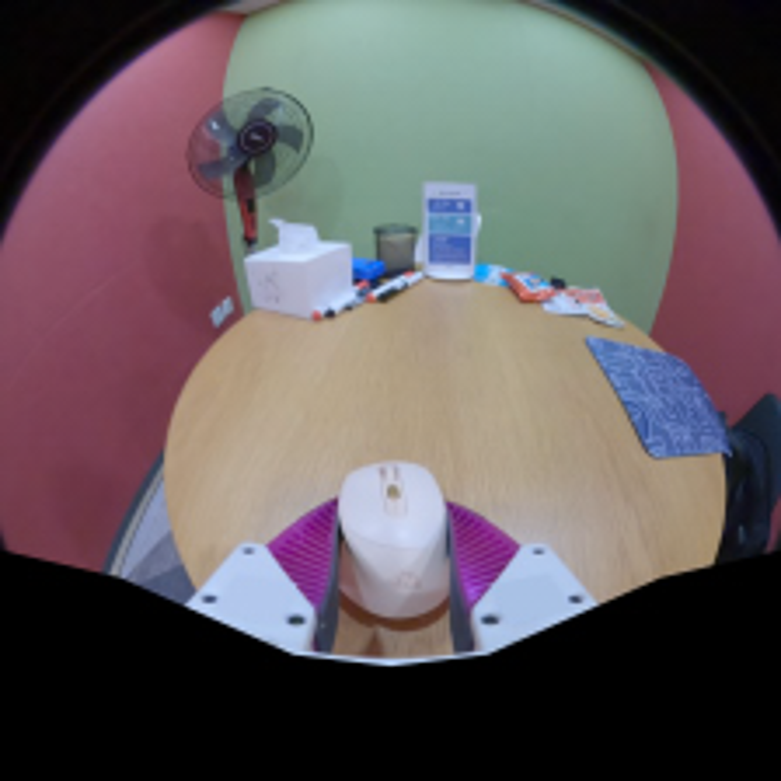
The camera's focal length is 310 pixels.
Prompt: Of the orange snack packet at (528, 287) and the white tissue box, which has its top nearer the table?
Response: the orange snack packet

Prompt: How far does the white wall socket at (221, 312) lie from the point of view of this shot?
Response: roughly 54.6 inches

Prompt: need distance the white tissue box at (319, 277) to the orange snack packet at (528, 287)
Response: roughly 14.8 inches

